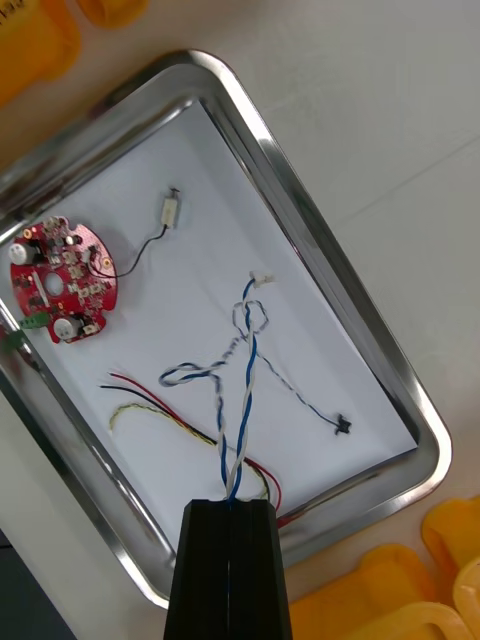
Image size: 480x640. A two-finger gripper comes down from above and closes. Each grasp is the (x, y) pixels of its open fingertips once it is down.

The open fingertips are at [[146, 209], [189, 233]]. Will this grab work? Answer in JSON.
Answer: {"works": true}

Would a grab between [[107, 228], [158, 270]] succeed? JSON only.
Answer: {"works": false, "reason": "slips"}

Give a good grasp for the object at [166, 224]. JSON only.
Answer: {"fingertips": [[141, 196], [196, 237]]}

